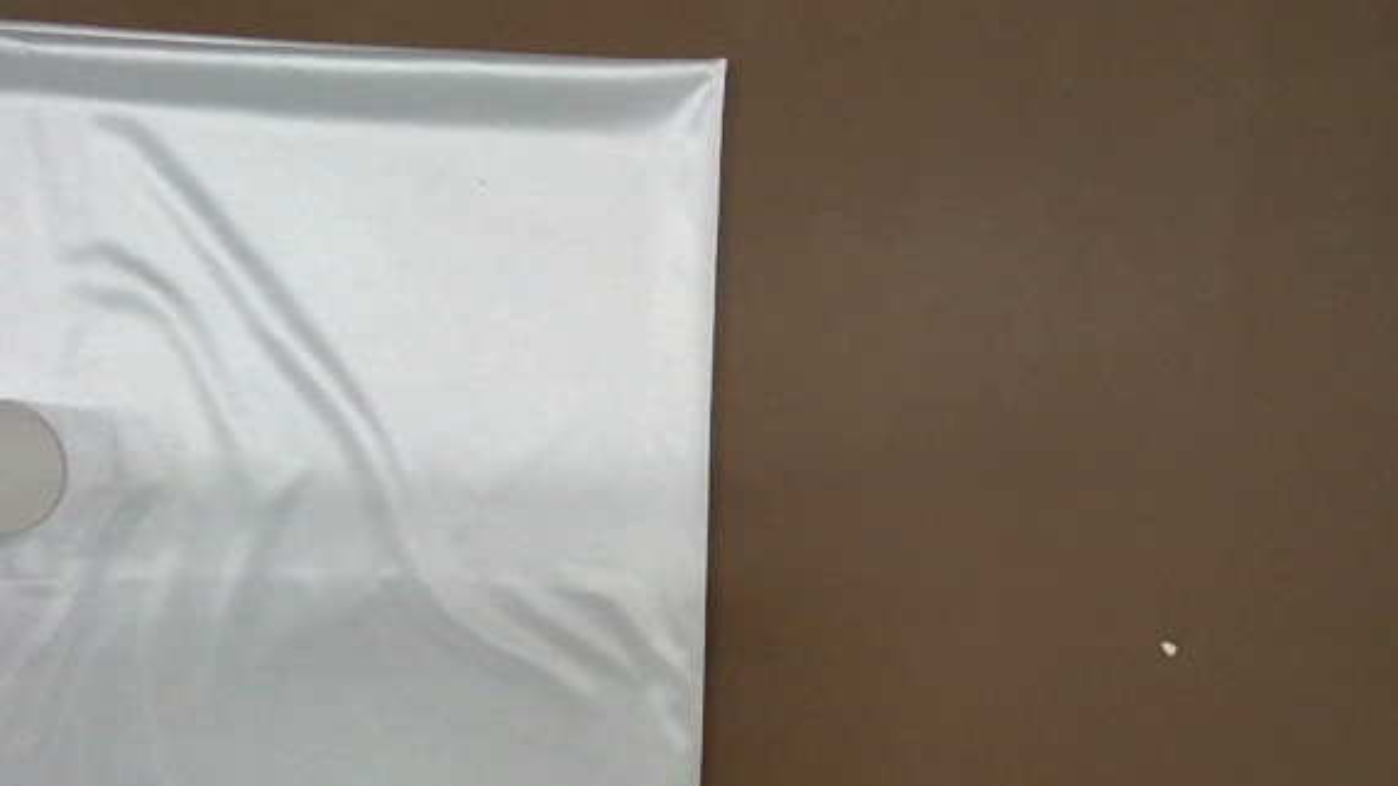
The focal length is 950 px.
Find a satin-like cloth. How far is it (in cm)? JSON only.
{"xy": [356, 317], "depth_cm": 59.1}
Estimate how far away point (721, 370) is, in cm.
59.6
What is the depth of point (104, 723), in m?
0.622
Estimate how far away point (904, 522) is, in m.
0.606
